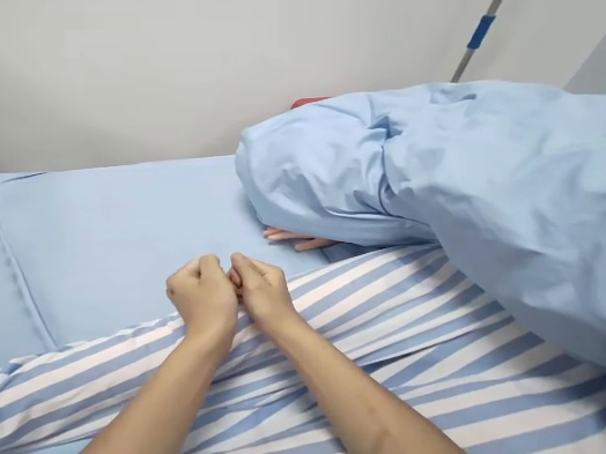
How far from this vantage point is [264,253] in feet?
2.090

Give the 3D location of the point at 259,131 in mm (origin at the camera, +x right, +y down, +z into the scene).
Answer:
(-72, -201, 570)

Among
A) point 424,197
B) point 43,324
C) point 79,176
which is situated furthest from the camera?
point 79,176

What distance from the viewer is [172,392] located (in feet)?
0.817

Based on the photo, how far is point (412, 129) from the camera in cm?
44.3

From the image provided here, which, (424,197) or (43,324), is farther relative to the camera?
(43,324)

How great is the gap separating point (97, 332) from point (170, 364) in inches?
10.04

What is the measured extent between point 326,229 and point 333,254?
0.110 metres

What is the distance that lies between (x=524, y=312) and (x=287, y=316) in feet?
0.738

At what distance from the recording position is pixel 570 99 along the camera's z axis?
15.94 inches

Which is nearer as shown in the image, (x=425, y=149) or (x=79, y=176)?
(x=425, y=149)

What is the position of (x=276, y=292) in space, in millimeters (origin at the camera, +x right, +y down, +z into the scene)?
(-29, 84, 352)

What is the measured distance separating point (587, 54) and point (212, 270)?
51.62 inches

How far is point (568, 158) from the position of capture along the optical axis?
0.334 meters

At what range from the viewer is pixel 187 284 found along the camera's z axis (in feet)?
1.058

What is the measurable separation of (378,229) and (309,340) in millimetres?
247

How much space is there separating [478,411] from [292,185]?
0.388 metres

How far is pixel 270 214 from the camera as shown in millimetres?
601

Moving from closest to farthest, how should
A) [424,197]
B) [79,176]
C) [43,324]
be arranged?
[424,197], [43,324], [79,176]

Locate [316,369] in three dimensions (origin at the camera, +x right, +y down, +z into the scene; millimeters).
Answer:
(9, 160, 314)

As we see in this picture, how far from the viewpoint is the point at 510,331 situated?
0.430m

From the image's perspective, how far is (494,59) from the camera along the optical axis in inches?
48.85
